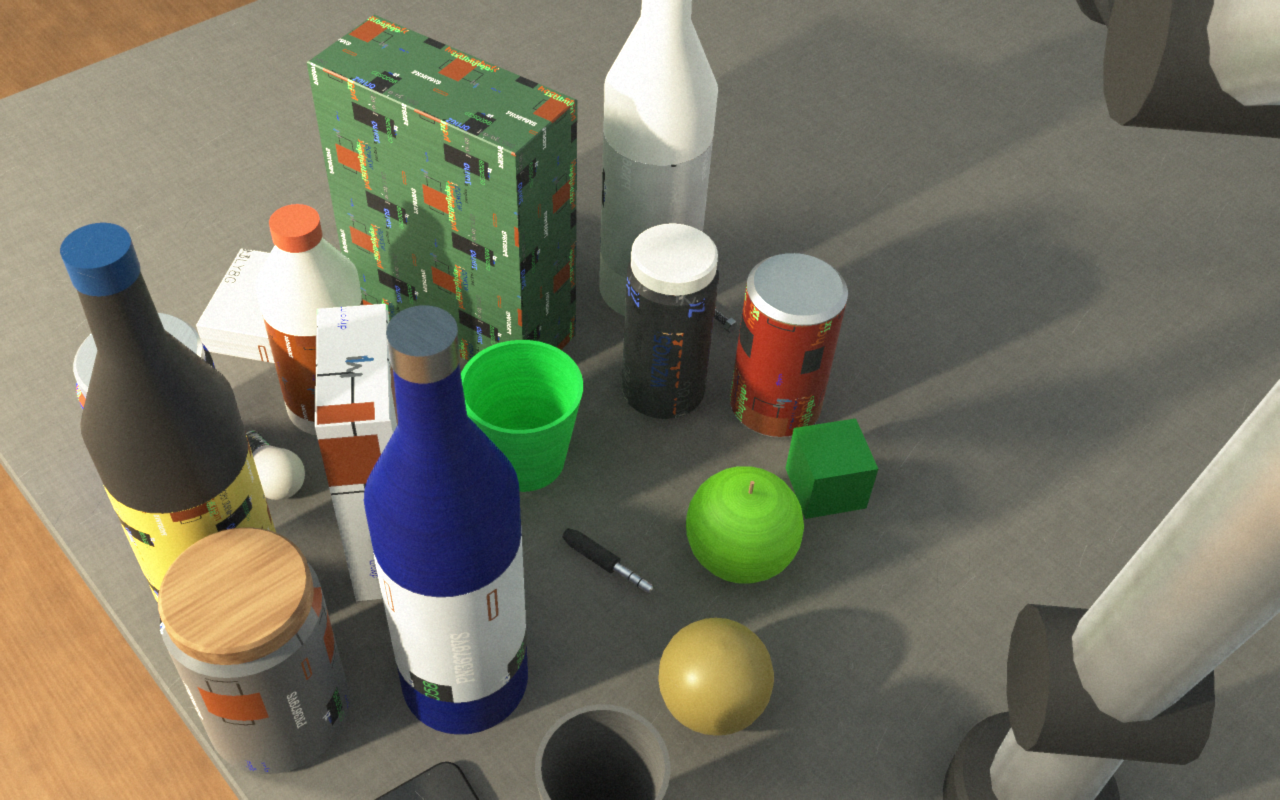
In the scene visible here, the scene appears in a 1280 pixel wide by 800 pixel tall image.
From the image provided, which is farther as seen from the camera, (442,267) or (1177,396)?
(1177,396)

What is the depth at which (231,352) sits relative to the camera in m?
0.93

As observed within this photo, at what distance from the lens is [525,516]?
0.85m

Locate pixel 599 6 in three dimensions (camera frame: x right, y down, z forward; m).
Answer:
(-0.040, -0.384, 1.246)

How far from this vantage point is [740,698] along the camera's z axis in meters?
0.71

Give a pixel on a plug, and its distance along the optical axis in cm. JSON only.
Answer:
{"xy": [603, 558], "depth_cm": 81.5}

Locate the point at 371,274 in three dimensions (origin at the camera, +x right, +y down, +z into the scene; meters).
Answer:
(-0.196, -0.091, 0.929)

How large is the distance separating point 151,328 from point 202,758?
1.04 m

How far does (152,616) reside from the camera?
2.580 ft

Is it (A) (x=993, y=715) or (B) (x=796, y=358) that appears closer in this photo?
(A) (x=993, y=715)

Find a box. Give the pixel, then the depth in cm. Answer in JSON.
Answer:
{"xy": [354, 423], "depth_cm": 67.1}

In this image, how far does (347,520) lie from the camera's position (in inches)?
28.89

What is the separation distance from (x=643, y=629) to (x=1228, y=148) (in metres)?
0.73

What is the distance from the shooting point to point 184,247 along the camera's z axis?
1.00m

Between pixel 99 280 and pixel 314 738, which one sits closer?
pixel 99 280

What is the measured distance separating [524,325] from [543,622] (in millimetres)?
205

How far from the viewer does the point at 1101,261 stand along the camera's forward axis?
40.79 inches

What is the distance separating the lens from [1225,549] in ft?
1.50

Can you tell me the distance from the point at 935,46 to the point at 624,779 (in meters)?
0.82
